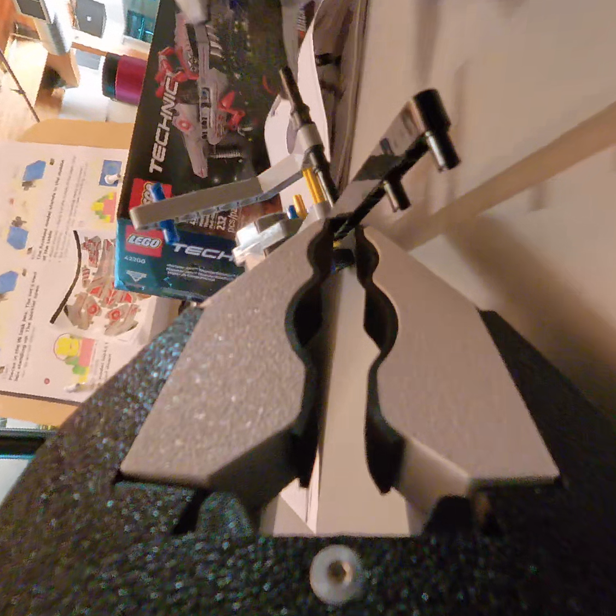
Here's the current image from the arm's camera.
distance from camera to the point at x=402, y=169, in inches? about 4.1 inches
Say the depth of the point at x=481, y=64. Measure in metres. about 0.140 metres
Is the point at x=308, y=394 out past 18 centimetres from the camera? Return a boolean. false
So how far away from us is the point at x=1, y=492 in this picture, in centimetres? about 543.5 centimetres
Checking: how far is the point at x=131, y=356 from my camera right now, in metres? about 0.470 metres
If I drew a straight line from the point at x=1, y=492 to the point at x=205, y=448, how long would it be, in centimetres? about 663.1 centimetres
